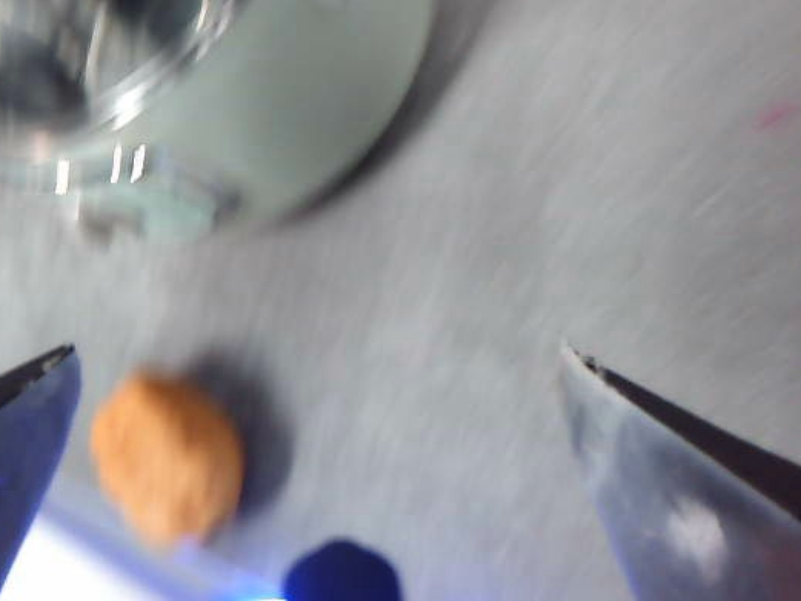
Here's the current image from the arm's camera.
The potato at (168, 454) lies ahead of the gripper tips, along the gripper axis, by 15.2 cm.
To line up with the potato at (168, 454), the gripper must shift left.
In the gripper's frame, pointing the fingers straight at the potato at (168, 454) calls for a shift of 7.5 cm left and 13.6 cm down.
